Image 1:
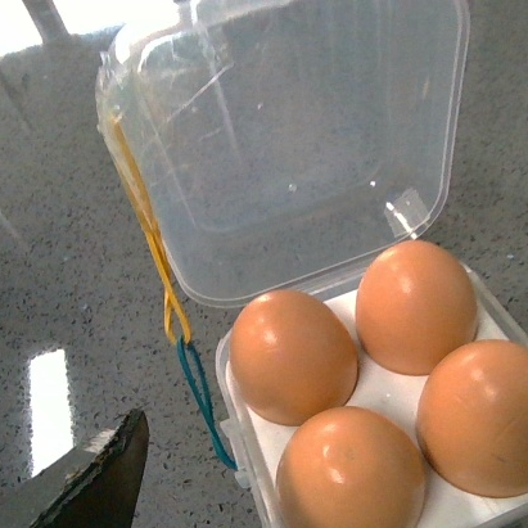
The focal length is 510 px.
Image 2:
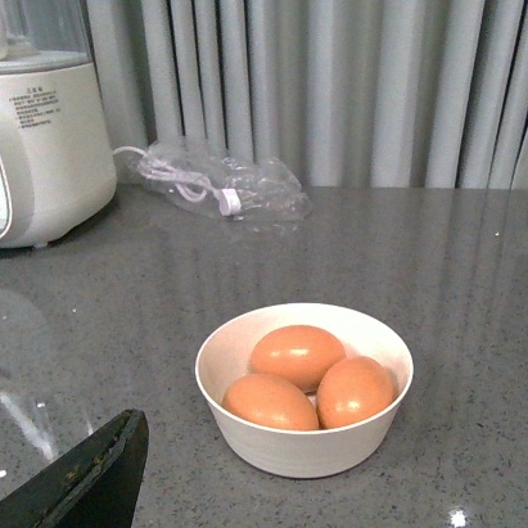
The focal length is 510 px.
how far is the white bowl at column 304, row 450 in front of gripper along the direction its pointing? 10 centimeters.
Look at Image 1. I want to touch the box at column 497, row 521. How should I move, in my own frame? Right: 5 centimeters; down: 5 centimeters; forward: 2 centimeters.
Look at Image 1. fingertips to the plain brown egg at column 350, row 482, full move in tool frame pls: Right: 0 centimeters; down: 3 centimeters; forward: 2 centimeters.
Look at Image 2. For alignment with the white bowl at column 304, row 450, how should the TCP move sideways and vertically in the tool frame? Left: 1 centimeter; down: 11 centimeters.
